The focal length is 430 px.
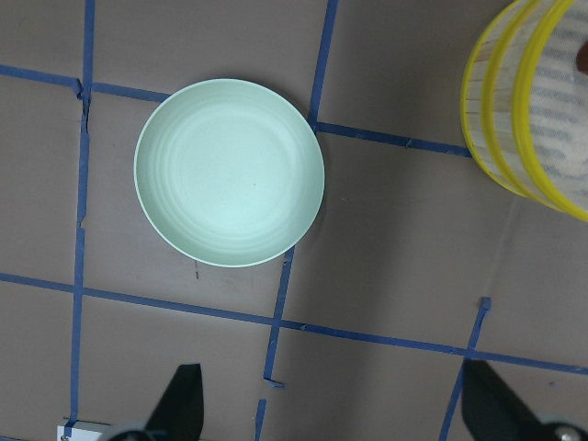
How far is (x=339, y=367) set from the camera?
53.6 cm

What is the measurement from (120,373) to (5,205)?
246 mm

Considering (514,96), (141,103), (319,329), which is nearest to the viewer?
(514,96)

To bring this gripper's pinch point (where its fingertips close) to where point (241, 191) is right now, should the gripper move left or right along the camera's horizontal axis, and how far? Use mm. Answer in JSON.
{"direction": "left", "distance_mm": 74}

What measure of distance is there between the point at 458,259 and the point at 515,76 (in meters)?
0.225

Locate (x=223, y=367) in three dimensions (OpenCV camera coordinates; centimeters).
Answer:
(-9.2, 18.3, 53.8)

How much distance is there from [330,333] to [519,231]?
25.0cm

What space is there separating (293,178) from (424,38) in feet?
0.642

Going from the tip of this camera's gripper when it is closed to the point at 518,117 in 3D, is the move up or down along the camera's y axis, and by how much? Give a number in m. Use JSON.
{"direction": "up", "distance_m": 0.141}

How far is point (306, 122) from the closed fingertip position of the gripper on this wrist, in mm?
314

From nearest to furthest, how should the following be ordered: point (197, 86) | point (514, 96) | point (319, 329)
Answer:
point (514, 96), point (197, 86), point (319, 329)

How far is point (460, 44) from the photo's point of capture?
17.09 inches

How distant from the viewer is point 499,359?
20.79 inches

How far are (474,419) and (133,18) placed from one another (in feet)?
1.506

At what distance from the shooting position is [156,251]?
1.637ft

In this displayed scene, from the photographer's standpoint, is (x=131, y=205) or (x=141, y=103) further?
(x=131, y=205)

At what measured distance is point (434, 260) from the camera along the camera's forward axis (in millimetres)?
496

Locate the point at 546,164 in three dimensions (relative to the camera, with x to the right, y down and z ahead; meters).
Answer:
(0.219, -0.050, 0.373)

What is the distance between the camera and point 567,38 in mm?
344

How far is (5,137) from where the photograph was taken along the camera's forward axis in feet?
1.531

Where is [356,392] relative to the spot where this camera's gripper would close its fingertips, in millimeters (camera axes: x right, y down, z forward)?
(65, 160, 384)

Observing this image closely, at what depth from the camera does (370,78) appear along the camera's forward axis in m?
0.445

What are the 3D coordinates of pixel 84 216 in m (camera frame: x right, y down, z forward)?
(-0.244, -0.007, 0.489)

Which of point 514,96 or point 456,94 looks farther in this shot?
point 456,94

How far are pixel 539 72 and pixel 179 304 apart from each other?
0.442 meters

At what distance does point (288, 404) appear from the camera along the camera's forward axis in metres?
0.552
